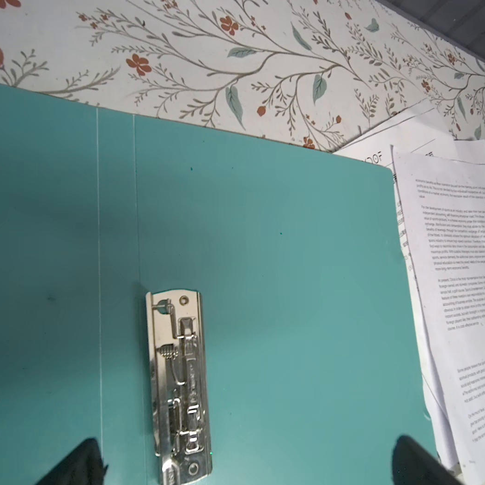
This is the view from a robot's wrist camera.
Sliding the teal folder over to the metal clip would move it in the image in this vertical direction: down.
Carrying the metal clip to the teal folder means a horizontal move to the left in the frame.
